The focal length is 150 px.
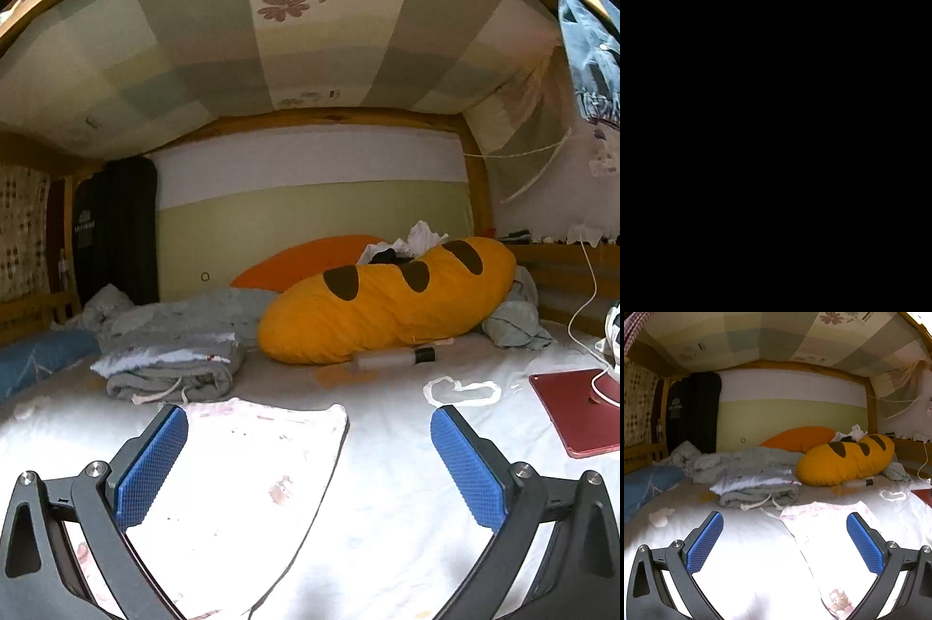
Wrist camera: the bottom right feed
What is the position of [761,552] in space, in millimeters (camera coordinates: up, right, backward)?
(-185, -39, -271)

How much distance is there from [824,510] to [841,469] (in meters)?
0.32

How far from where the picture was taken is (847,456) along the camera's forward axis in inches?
25.88

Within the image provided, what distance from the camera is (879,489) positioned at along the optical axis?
21.74 inches

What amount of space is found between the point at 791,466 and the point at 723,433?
0.64 meters

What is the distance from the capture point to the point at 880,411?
3.602ft

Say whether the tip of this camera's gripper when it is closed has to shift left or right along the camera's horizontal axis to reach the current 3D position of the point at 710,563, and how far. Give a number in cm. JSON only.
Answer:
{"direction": "left", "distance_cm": 14.2}

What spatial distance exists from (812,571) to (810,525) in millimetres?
148

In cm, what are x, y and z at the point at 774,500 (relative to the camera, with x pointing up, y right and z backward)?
(-12.8, -1.2, -52.5)

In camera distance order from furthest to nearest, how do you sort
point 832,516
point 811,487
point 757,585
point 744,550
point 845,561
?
1. point 811,487
2. point 832,516
3. point 744,550
4. point 845,561
5. point 757,585

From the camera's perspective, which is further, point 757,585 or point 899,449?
point 899,449

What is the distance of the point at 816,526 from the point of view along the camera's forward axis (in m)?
0.35

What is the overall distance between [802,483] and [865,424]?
1.12 m

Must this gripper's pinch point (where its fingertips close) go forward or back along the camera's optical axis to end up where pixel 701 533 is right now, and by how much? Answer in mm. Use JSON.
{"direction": "back", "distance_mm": 54}

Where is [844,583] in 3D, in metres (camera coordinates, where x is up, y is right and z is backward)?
(-0.203, 0.112, -0.169)

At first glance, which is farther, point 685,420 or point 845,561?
point 685,420

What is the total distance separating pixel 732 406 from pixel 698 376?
424mm

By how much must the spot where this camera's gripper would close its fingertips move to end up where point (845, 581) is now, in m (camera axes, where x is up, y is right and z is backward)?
(-0.164, 0.112, -0.043)

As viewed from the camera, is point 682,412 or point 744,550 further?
point 682,412

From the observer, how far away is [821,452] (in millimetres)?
670

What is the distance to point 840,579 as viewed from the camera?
0.589 feet

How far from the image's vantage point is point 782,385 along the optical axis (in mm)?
1113

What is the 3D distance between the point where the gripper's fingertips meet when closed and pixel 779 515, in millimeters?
333

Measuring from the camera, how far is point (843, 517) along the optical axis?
367mm

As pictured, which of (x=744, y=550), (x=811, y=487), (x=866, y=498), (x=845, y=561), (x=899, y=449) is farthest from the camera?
(x=899, y=449)

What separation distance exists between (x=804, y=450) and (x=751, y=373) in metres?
0.79

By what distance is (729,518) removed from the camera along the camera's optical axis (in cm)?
41.1
